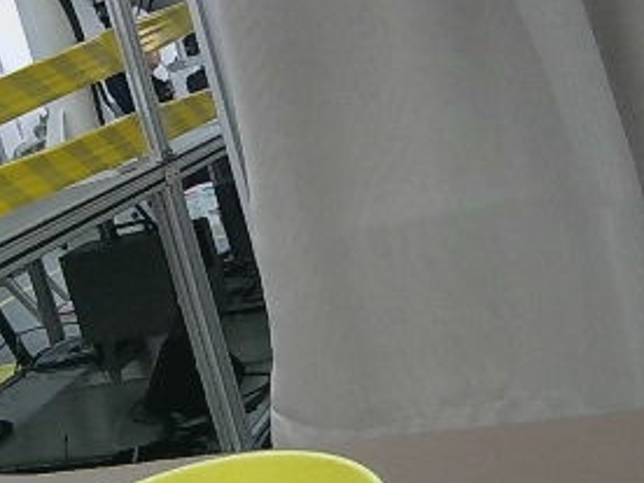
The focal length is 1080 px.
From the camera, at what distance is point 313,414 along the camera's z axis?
1068mm

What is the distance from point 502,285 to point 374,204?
0.139 m

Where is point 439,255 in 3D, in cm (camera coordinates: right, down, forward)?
(10.9, 1.3, 102.9)

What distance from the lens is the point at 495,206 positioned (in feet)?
3.290

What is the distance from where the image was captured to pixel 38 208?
6.194 feet

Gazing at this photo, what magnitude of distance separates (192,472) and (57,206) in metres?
1.743

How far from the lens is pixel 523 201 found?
3.237 ft

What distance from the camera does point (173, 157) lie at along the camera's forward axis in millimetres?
2374

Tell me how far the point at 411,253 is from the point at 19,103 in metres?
1.093

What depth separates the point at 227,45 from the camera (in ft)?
3.290

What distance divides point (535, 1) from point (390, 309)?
32.3 centimetres

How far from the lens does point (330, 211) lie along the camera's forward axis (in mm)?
1039

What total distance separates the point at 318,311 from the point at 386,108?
0.670 feet

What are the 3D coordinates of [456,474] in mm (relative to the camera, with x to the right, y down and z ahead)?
(50, 87, 415)

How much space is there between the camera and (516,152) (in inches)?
38.62

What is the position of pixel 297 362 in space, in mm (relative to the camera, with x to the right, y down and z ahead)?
(-24, 118, 1058)

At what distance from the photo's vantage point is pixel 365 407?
42.07 inches
